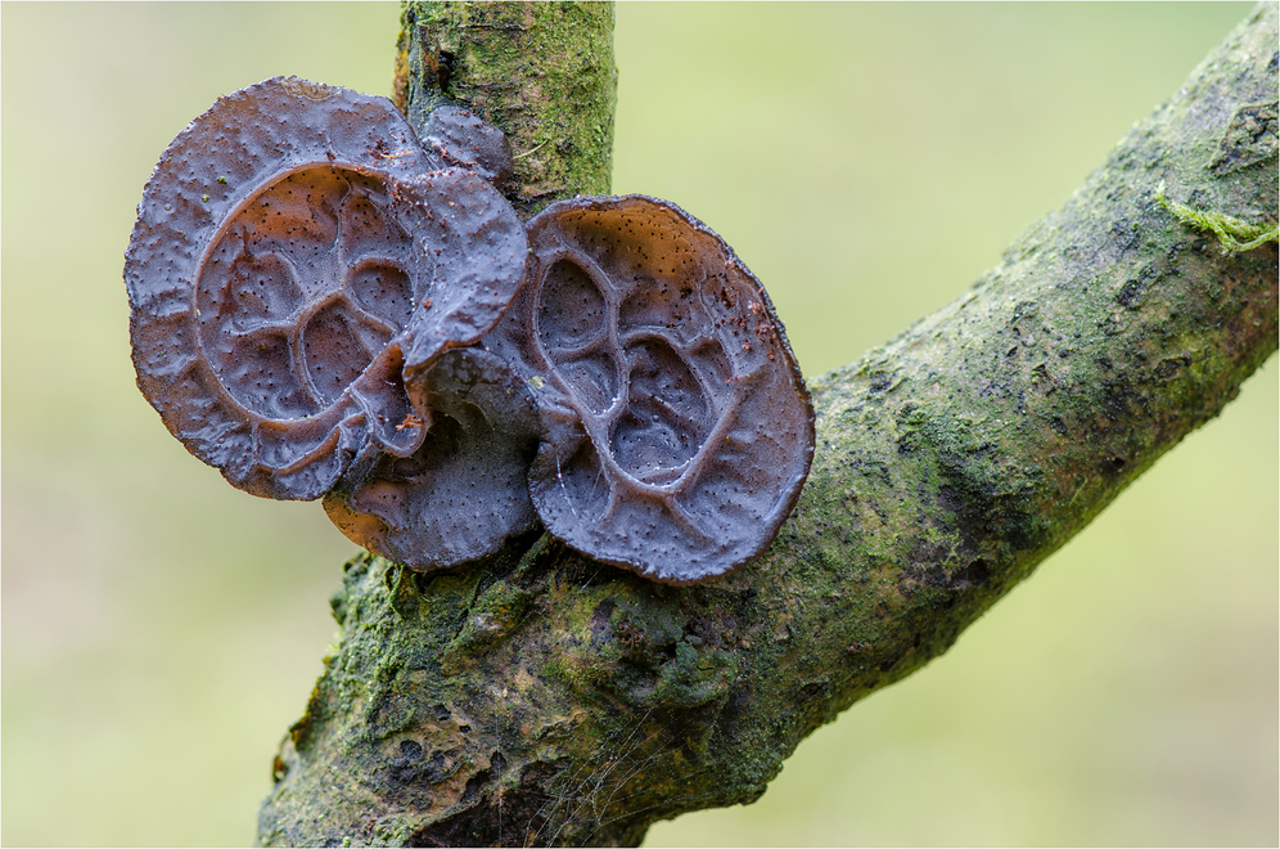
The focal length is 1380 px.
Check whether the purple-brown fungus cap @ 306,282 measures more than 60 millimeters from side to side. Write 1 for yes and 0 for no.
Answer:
0
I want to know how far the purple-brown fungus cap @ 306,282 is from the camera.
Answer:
Roughly 6.5 inches.
